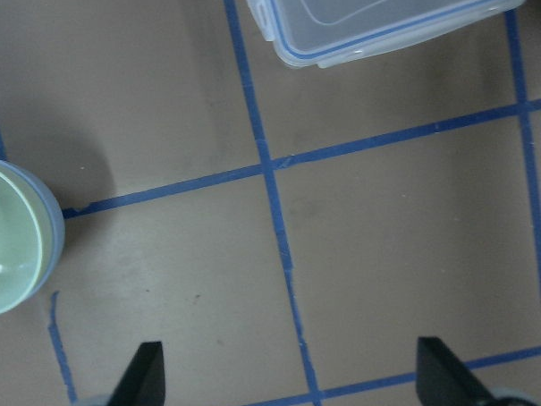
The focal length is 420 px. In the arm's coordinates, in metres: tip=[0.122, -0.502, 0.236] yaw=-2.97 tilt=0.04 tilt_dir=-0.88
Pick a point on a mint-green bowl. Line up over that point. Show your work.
Mint-green bowl: at (15, 215)
Where the gripper would land: (274, 238)
Gap right in the image ≈ -0.248 m
Gap up in the image ≈ 0.030 m
Image right, in the arm's axes = (cos(yaw), sin(yaw)) = (cos(-2.97), sin(-2.97)) = (-0.985, -0.171)
Image up, in the arm's axes = (-sin(yaw), cos(yaw)) = (0.171, -0.985)
Move = gap right × image right + gap up × image up = -0.248 × (-0.985, -0.171) + 0.030 × (0.171, -0.985) = (0.249, 0.013) m
Target = tip + move = (0.122, -0.502) + (0.249, 0.013) = (0.371, -0.489) m
Distance to move = √(0.249² + 0.013²) = 0.249 m
Lined up before the move (within 0.02 m)? 0.249 ≥ 0.02, so no
